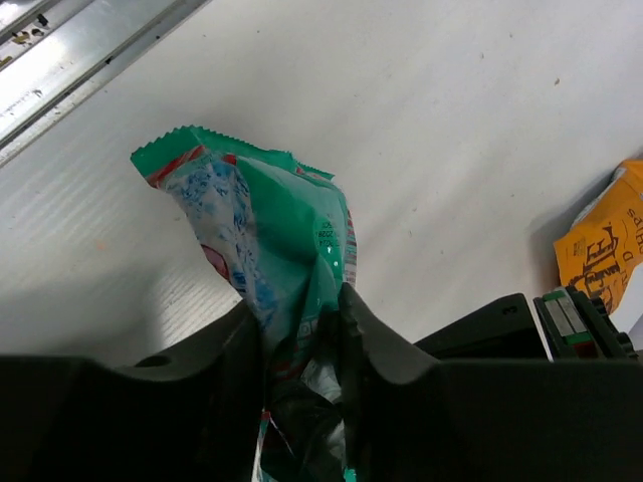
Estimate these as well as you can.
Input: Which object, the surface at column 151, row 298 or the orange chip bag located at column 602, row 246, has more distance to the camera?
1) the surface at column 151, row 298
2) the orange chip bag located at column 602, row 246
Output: 2
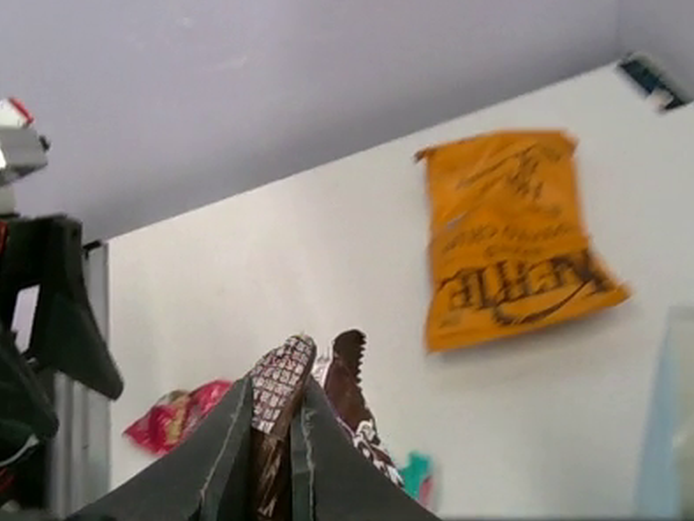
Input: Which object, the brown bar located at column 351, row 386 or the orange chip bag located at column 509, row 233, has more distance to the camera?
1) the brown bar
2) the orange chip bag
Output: 2
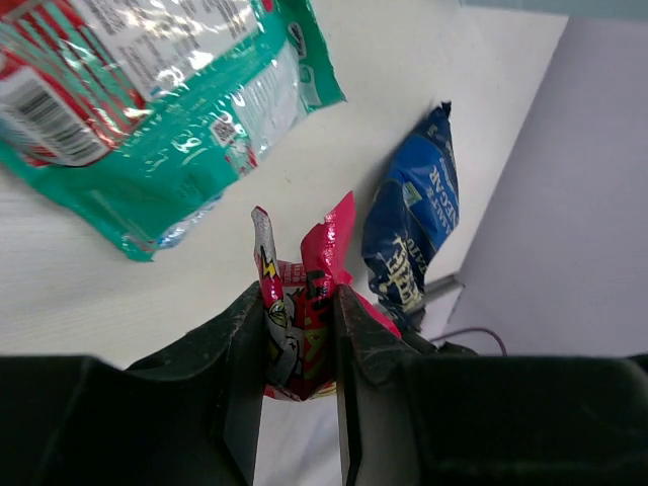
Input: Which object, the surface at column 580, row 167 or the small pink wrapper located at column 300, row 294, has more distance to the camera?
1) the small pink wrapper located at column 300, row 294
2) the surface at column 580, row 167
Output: 2
